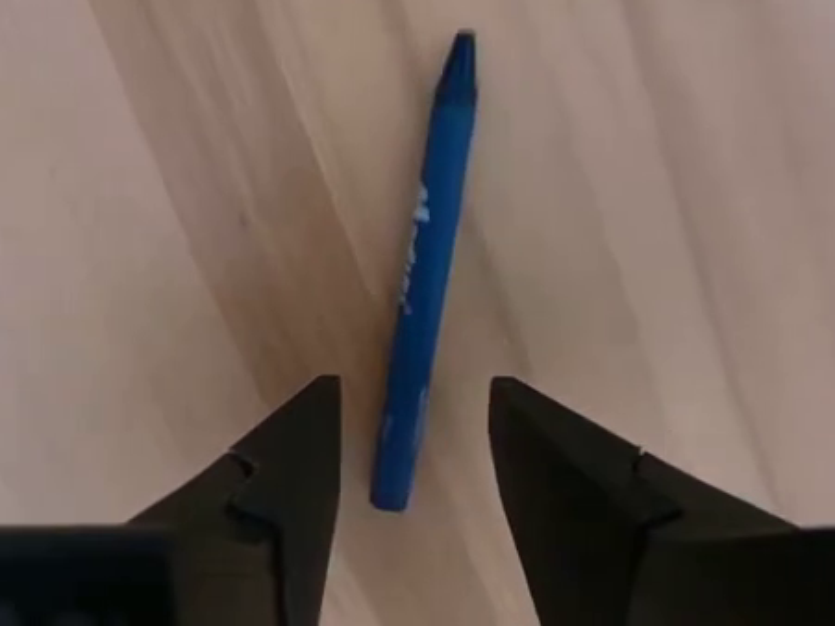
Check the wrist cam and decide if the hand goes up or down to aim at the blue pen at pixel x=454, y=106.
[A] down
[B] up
[B]
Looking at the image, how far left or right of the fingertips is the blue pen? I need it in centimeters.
Right 0.5cm
